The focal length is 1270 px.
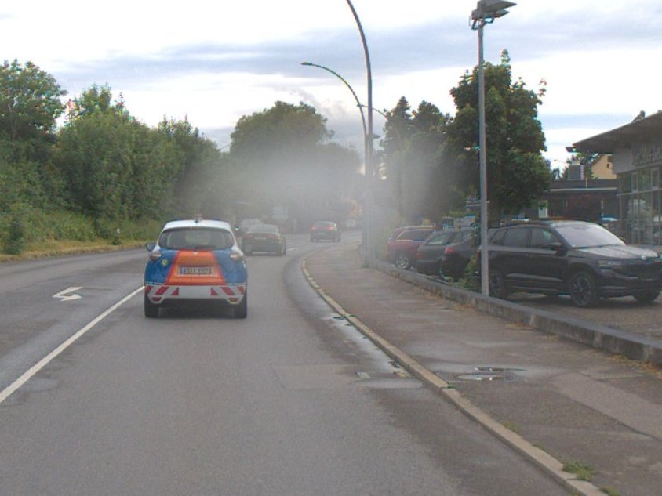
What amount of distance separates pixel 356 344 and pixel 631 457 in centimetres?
803

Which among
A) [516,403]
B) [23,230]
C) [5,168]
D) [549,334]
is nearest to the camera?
[516,403]

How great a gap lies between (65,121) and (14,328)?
179 feet

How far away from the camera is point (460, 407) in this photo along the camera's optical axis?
423 inches

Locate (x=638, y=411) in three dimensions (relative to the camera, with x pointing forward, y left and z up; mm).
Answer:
(9919, -2324, -1186)

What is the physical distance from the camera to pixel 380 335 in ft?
54.5

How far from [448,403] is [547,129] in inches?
754

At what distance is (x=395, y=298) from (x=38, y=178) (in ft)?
136

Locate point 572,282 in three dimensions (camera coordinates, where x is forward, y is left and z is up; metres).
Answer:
(25.24, -4.68, -0.64)

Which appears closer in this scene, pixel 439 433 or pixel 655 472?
pixel 655 472

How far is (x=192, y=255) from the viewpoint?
65.3 ft

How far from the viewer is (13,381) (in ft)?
38.3

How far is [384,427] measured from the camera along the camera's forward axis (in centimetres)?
962

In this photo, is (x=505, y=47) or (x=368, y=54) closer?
(x=505, y=47)

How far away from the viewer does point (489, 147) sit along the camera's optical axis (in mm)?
28431

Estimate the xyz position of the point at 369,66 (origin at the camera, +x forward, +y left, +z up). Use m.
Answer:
(39.17, -1.19, 5.31)

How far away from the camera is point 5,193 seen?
2158 inches

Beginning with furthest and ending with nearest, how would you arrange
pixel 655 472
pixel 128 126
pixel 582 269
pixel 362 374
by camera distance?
pixel 128 126 → pixel 582 269 → pixel 362 374 → pixel 655 472

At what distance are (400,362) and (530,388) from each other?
9.09 feet

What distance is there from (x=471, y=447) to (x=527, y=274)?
57.5 feet

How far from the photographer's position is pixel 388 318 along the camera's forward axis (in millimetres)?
19110

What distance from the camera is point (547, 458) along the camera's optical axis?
8358 millimetres

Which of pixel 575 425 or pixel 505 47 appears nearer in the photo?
pixel 575 425
